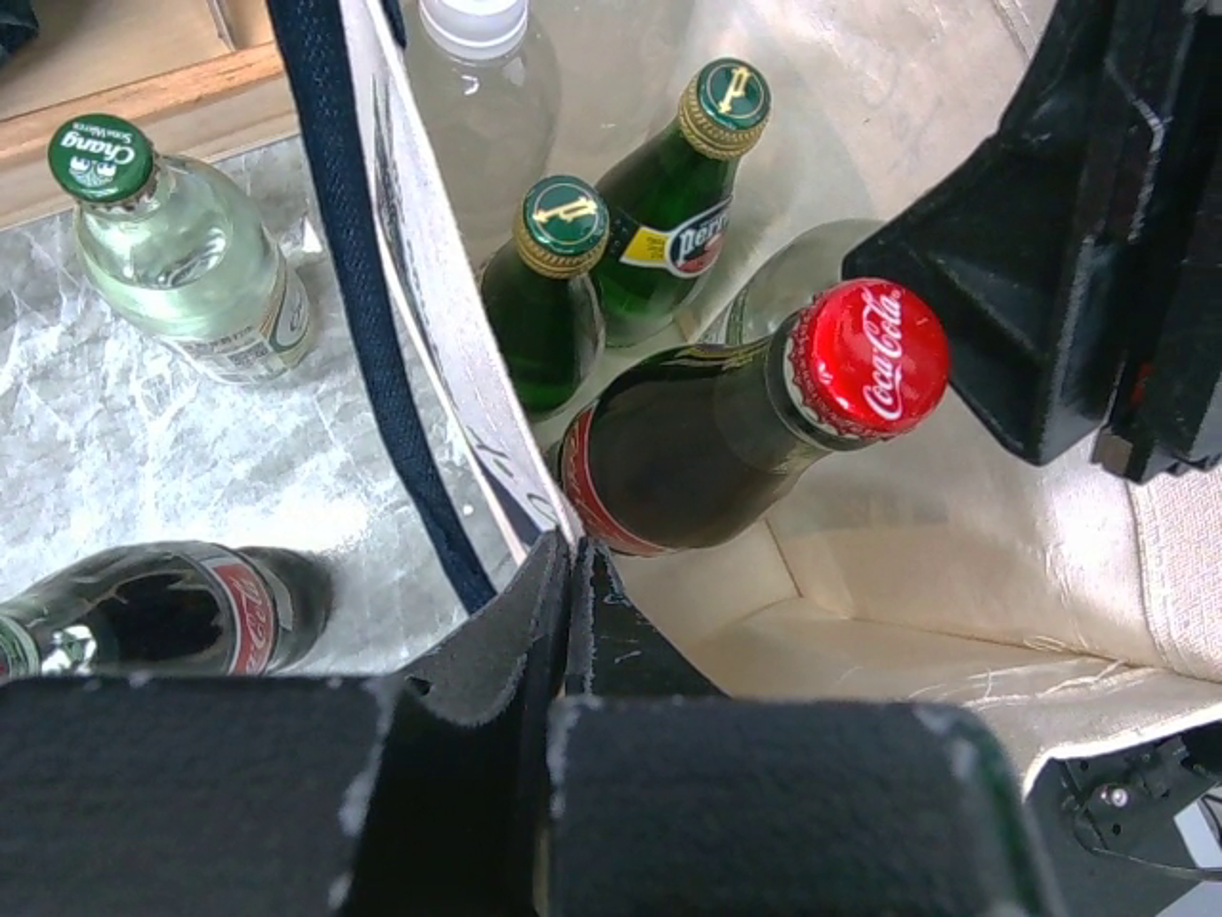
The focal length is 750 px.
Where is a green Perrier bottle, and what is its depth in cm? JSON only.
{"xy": [669, 191], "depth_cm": 27.6}
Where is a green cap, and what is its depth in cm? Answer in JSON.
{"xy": [100, 153], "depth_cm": 21.1}
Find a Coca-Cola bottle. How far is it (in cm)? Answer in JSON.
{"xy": [707, 430], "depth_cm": 16.9}
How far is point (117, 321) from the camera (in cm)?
36.4
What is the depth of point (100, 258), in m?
0.24
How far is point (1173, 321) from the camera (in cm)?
11.8
